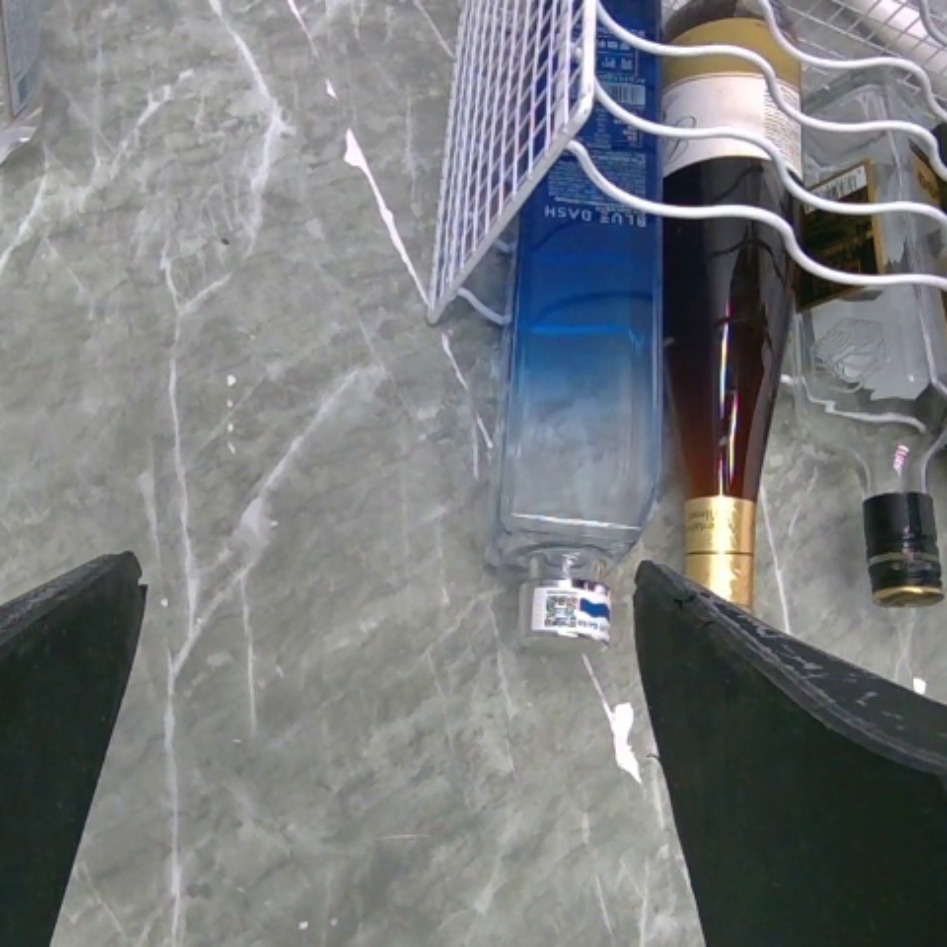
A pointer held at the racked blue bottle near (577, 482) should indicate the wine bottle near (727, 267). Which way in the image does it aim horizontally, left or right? right
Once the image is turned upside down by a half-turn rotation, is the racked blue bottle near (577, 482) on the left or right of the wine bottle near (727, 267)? right
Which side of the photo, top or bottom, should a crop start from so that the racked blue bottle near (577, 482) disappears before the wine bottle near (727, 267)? bottom
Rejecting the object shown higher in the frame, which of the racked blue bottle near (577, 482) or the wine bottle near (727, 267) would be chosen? the racked blue bottle
